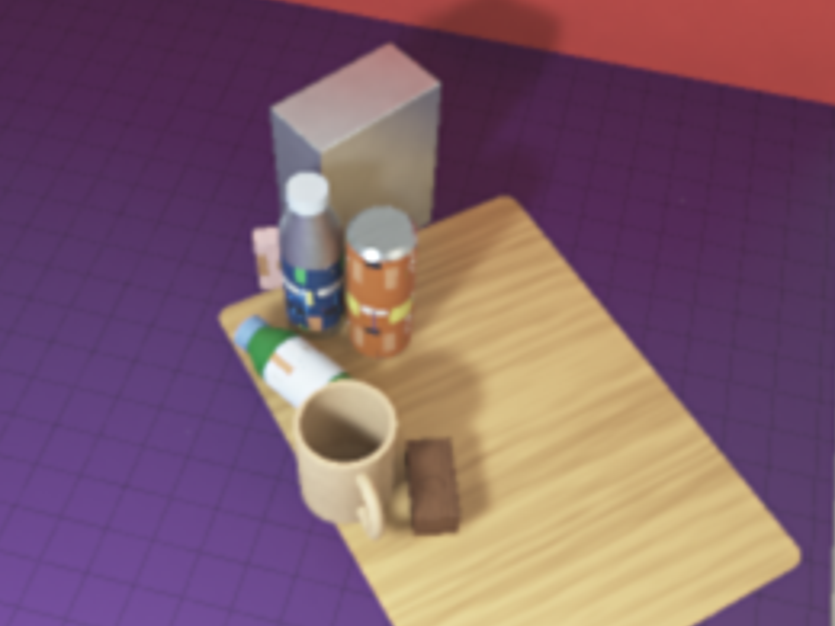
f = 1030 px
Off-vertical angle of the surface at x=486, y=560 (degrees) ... 90
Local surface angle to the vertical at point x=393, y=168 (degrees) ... 0
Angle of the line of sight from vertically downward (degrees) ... 37
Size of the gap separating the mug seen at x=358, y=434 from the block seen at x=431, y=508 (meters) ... 0.011
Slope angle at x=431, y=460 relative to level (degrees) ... 1
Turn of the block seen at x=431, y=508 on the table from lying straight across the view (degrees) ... 85
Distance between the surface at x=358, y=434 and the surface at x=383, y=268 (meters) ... 0.132
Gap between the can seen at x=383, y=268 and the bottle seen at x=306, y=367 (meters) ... 0.034
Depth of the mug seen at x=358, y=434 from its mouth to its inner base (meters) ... 0.085
